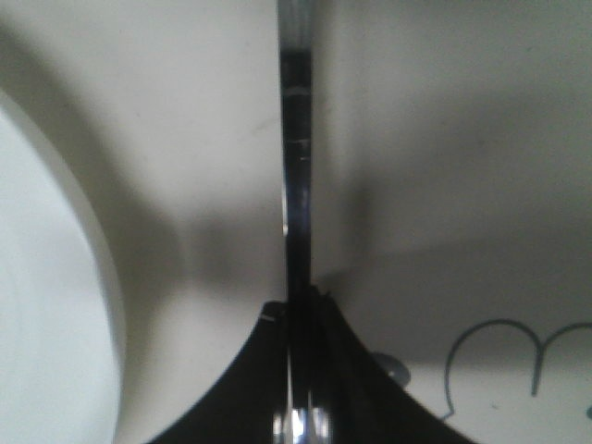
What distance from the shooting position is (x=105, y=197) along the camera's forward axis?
0.129 m

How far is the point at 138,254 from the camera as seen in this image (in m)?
0.133

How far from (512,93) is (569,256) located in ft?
0.148

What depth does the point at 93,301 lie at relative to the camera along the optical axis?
0.438 feet

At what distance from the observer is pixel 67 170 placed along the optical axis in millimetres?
124

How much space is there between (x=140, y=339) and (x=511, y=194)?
0.114m

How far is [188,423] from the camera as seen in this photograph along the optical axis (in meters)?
0.066

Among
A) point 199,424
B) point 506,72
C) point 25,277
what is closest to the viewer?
point 199,424

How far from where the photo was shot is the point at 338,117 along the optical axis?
11.7 cm

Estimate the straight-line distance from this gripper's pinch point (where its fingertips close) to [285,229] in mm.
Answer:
28

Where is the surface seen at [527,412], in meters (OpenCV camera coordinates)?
(0.067, 0.058, 0.132)

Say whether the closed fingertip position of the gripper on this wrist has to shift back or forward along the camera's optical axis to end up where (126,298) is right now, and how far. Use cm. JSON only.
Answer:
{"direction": "forward", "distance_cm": 2.0}

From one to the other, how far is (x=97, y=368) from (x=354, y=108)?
10.7 centimetres

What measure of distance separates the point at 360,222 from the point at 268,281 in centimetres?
3.1

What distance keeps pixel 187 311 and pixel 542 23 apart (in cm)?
11.9

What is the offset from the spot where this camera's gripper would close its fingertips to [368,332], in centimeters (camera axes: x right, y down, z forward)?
(1.9, 0.3, 1.5)

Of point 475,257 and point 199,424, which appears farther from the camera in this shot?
point 475,257

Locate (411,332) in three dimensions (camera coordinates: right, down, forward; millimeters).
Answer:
(33, 34, 130)

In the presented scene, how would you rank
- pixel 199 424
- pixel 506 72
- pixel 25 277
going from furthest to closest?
1. pixel 25 277
2. pixel 506 72
3. pixel 199 424

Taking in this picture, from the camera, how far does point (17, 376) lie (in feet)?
0.479

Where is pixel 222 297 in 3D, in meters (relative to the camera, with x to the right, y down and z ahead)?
(-0.021, 0.025, 0.134)

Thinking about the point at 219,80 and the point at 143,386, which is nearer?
the point at 219,80

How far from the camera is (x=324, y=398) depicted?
0.093 m

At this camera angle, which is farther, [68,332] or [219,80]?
[68,332]

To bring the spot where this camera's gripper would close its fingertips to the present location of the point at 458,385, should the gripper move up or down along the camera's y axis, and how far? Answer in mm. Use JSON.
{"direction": "down", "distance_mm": 18}

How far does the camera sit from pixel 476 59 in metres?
0.110

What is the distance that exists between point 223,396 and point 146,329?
7.4 centimetres
